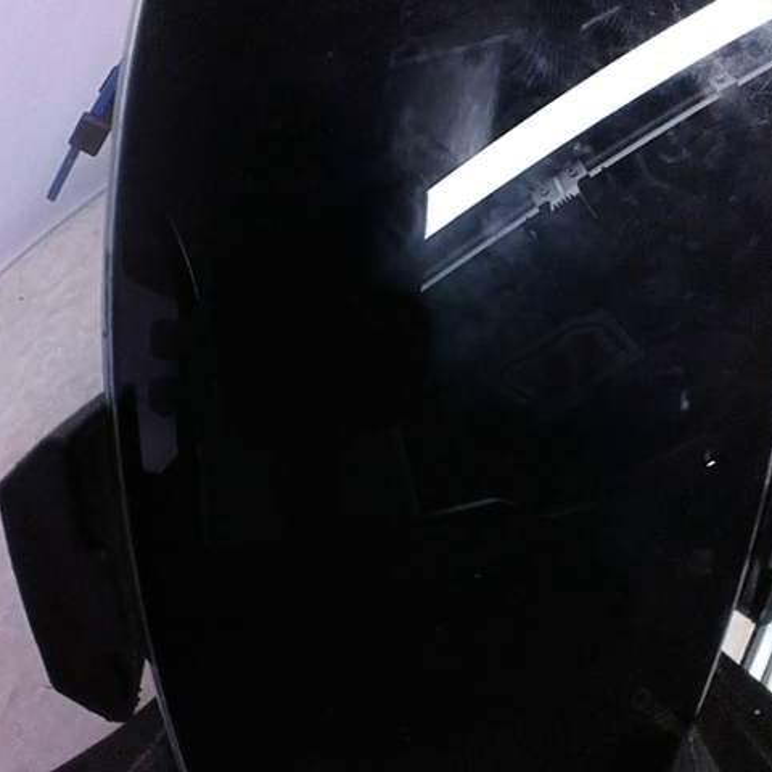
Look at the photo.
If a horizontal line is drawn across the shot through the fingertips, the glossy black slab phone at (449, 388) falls above it.
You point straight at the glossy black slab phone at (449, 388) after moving 1 millimetre to the left and 65 millimetres up.
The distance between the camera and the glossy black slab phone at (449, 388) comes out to 50 millimetres.
